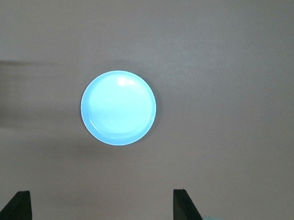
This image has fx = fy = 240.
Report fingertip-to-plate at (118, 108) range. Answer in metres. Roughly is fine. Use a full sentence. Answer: From the end effector fingertips to the plate at (118, 108) it is 0.45 metres.
